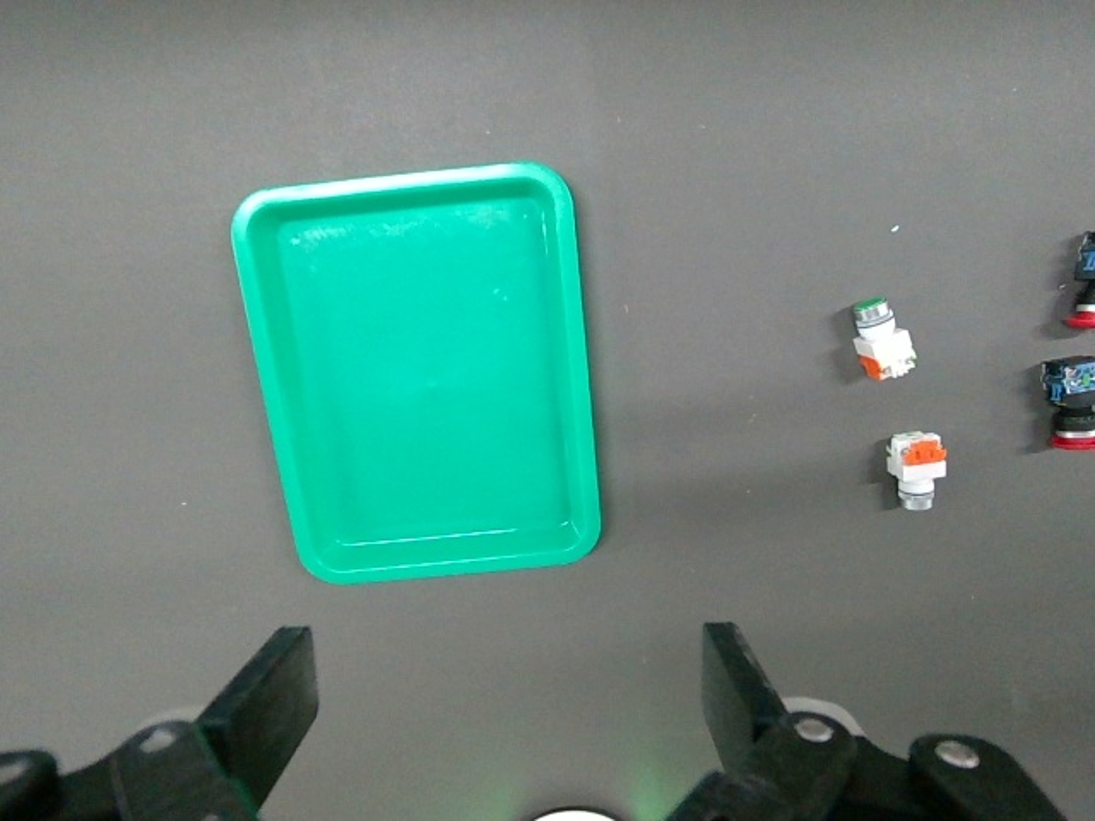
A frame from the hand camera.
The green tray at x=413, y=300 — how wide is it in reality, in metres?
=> 0.262 m
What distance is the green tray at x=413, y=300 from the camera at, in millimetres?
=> 547 mm
